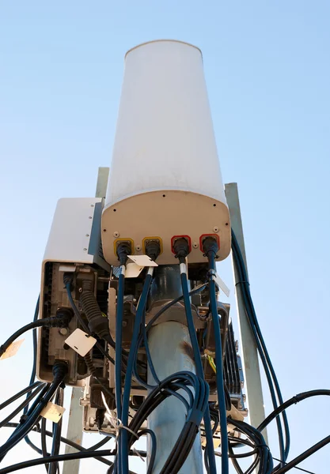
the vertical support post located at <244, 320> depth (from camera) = 247.3 cm
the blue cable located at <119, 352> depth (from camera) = 181.6 cm
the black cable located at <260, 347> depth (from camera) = 236.9 cm
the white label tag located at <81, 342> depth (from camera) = 208.6 cm
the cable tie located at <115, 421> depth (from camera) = 180.0 cm
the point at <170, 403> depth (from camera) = 184.3 cm
